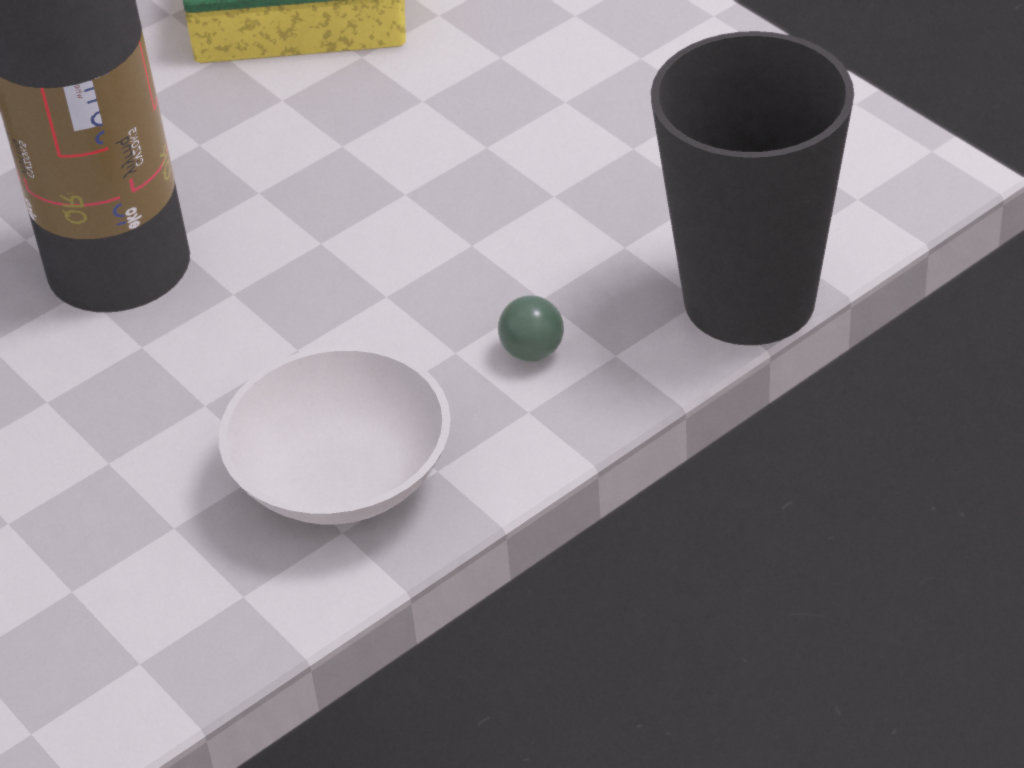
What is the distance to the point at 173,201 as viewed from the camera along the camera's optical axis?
3.090 ft

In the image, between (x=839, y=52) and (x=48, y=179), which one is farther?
(x=839, y=52)

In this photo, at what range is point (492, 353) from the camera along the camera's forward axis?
92.0cm

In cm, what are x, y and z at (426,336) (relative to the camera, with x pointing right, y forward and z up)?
(-3.4, 92.9, 1.9)

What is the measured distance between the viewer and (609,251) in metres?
0.958

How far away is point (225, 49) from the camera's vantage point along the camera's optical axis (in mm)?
1058

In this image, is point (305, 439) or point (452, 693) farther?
point (452, 693)

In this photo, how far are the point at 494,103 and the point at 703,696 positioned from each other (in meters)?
0.766

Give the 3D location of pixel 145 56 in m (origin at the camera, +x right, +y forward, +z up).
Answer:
(-0.140, 0.895, 0.125)

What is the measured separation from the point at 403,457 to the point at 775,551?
94.9cm

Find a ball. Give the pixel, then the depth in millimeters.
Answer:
(530, 328), 897 millimeters

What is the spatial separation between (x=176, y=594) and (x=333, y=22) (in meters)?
0.318

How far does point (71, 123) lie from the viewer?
0.881 meters

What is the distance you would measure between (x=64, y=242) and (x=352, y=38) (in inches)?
7.68

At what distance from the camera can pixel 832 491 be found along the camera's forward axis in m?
1.828

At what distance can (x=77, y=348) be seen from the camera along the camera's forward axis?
36.89 inches

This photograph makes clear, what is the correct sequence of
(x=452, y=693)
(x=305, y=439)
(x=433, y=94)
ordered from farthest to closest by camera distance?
(x=452, y=693) → (x=433, y=94) → (x=305, y=439)

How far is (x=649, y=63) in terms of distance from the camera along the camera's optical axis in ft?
3.425

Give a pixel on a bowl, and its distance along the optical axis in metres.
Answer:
(335,433), 0.889 metres
